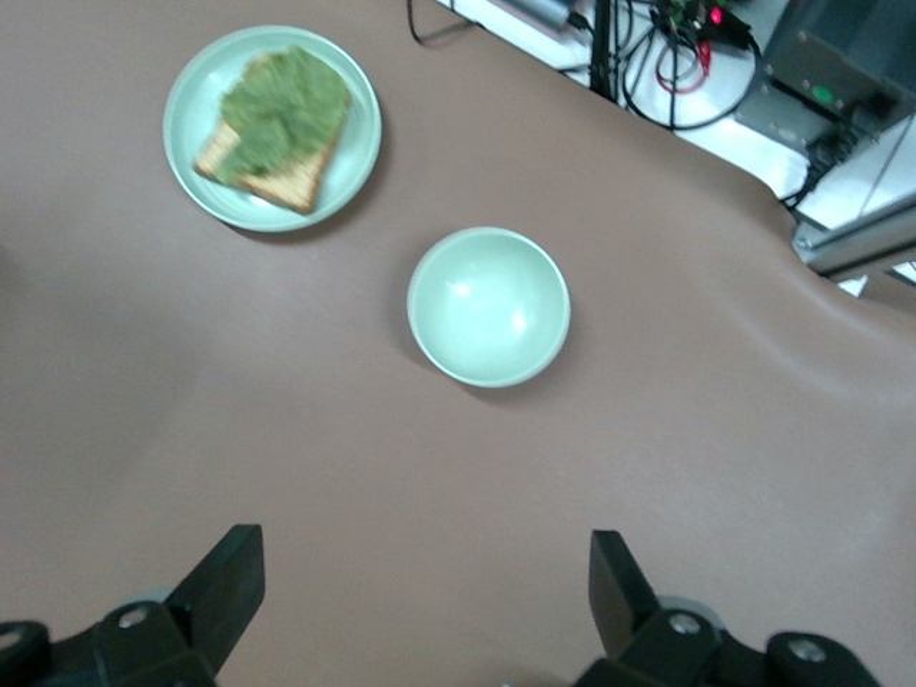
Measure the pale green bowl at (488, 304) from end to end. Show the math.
Actual size ≈ 13.7 cm
Endpoints: (407, 308), (570, 308)
Size in pixels = 570 - 407 = 163 px
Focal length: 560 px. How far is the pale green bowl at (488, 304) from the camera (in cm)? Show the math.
Distance from the camera = focal length · actual size / size in pixels = 560 · 13.7 / 163 = 47.1 cm
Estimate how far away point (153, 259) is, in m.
0.52
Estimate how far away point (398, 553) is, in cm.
49.9
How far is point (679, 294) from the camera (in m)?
0.53
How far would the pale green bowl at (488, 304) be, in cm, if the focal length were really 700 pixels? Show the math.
Distance from the camera = focal length · actual size / size in pixels = 700 · 13.7 / 163 = 58.8 cm
